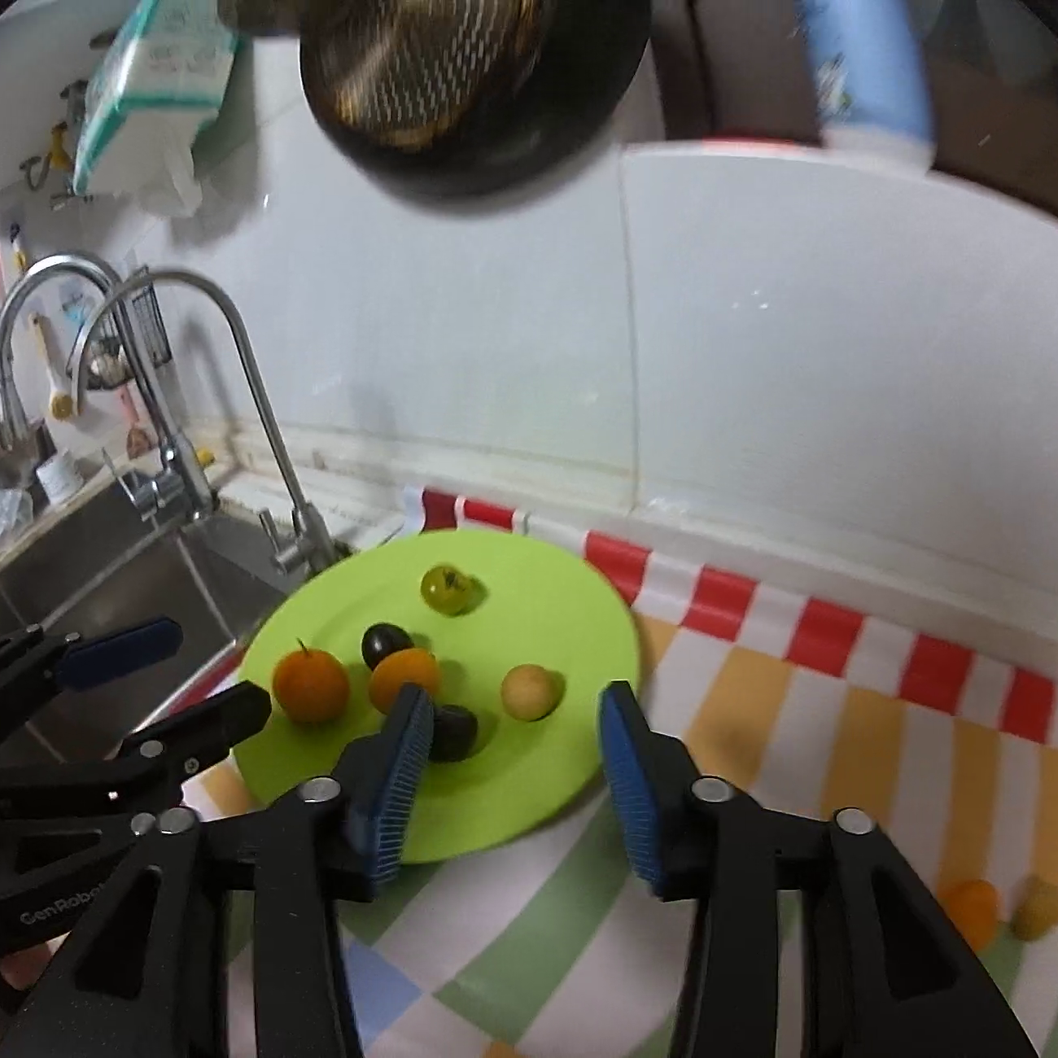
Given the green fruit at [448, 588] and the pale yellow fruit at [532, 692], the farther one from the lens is the green fruit.
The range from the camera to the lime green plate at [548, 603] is 28 cm.
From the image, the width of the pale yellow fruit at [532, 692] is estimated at 3 cm.
